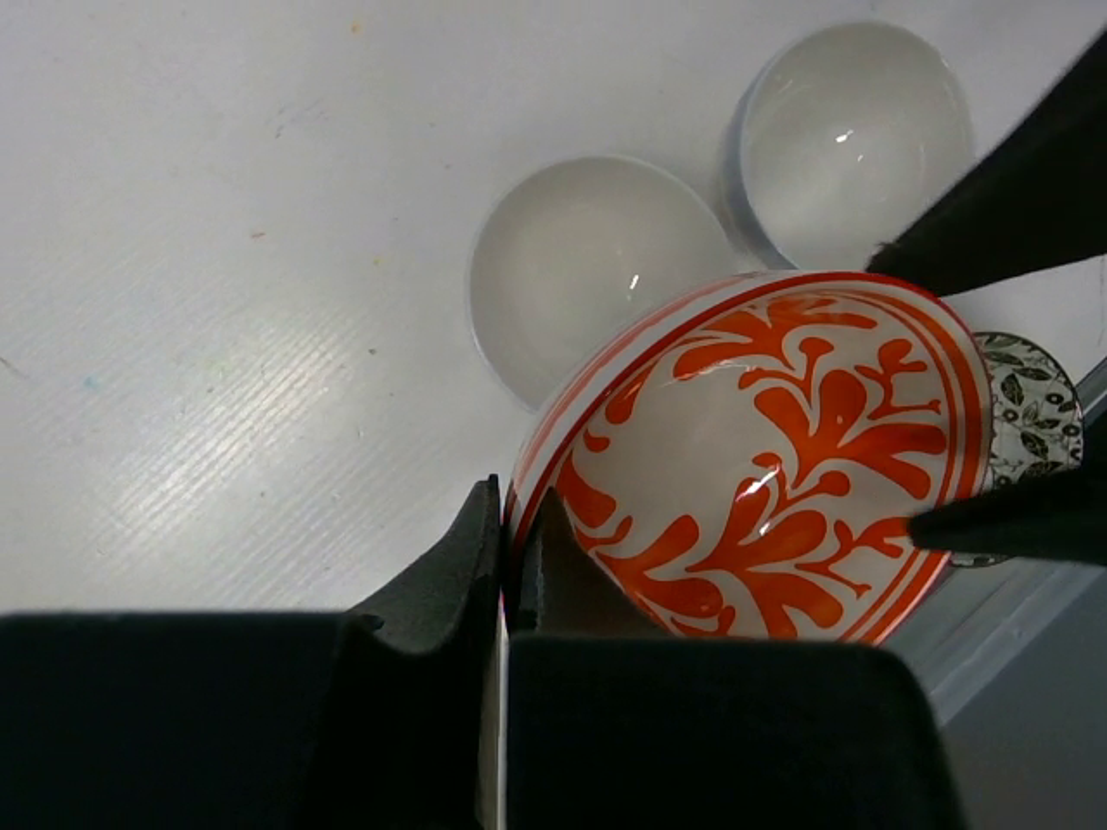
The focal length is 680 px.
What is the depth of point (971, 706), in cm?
40.7
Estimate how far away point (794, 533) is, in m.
0.187
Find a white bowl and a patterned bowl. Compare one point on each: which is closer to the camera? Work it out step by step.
White bowl: pixel (601, 237), depth ≈ 33.9 cm
Patterned bowl: pixel (739, 457), depth ≈ 18.6 cm
Comparison: 18.6 < 33.9
Answer: patterned bowl
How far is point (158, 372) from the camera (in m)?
0.316
